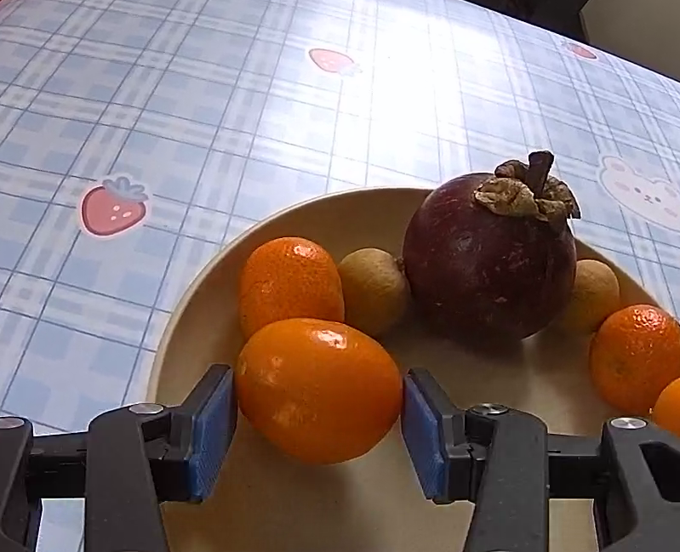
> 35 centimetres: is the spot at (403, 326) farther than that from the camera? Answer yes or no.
No
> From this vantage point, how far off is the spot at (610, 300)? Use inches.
8.7 inches
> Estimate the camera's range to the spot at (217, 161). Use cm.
26.0 centimetres
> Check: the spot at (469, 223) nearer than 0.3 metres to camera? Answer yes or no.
Yes
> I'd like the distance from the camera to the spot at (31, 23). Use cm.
29.7 centimetres
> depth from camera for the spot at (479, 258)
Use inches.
7.4 inches
